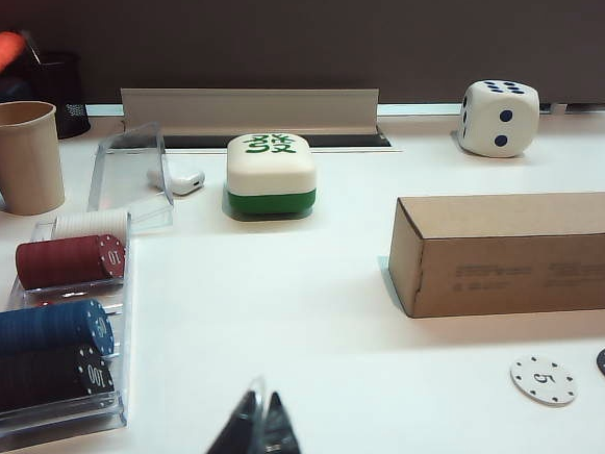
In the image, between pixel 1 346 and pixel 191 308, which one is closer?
pixel 1 346

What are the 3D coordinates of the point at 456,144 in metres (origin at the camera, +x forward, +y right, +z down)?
(0.651, 0.213, -0.114)

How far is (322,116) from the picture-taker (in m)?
0.695

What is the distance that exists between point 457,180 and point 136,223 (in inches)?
13.98

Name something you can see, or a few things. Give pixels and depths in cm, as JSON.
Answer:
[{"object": "large die", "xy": [499, 117], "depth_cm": 58.6}, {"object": "white chip", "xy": [544, 379], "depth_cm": 29.5}, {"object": "paper cup", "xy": [19, 155], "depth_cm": 42.9}, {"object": "box", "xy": [517, 251], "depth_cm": 32.5}, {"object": "chip tray", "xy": [87, 412], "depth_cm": 25.2}, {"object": "green-and-white mahjong block", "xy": [271, 172], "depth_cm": 43.4}]

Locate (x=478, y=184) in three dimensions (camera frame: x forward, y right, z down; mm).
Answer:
(541, 202, -48)

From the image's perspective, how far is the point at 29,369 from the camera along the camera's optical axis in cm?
24.5

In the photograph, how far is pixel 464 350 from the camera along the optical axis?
12.48 inches

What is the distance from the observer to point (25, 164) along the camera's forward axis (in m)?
0.436

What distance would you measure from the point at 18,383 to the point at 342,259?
0.247 m

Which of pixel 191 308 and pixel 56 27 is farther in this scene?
pixel 56 27

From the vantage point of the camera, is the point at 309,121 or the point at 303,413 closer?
the point at 303,413

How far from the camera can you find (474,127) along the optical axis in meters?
0.602

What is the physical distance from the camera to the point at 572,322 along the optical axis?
34.3 centimetres

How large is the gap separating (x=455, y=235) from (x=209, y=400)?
7.38 inches

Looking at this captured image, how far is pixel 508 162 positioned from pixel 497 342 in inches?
13.51

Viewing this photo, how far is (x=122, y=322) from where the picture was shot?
0.327m

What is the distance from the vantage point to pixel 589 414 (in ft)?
0.900
